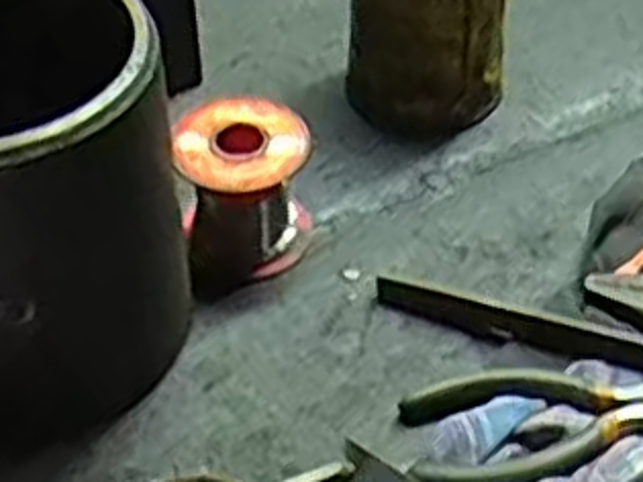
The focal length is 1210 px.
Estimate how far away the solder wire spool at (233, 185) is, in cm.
48.9
